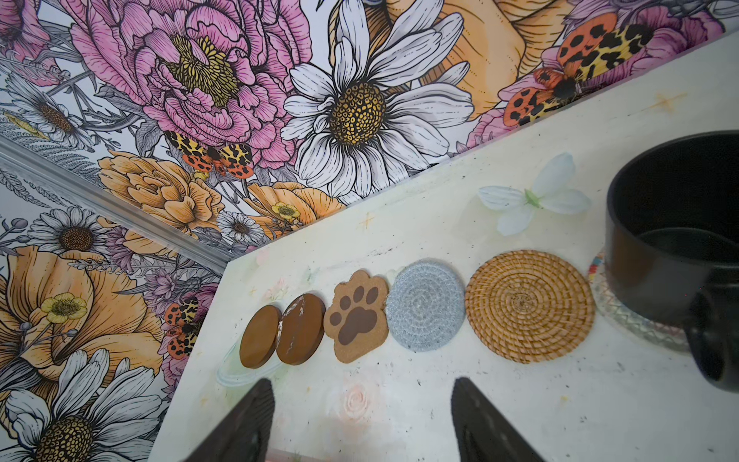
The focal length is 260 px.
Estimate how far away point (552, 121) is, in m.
0.33
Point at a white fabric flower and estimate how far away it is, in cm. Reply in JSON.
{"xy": [370, 133], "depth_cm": 42.2}
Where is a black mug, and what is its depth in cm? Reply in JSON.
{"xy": [650, 217], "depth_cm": 19.8}
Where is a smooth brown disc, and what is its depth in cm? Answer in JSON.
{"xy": [260, 332], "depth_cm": 49.0}
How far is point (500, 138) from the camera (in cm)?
38.1
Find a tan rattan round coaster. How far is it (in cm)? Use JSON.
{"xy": [529, 302], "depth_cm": 25.0}
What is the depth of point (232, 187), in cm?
56.3
